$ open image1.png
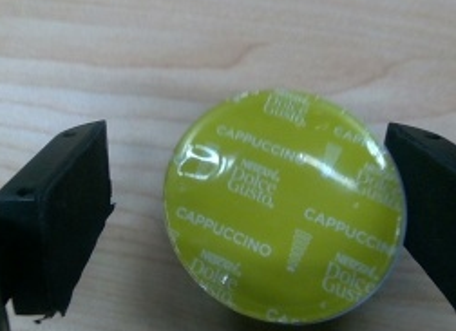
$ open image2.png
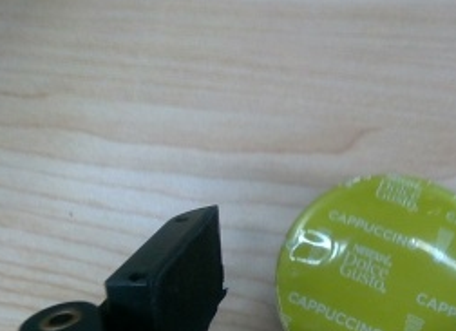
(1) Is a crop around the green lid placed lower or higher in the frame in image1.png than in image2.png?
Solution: higher
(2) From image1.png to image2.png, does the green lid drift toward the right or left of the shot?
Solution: right
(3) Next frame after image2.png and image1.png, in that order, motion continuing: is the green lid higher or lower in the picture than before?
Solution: higher
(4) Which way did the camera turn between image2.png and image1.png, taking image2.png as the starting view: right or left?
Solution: right
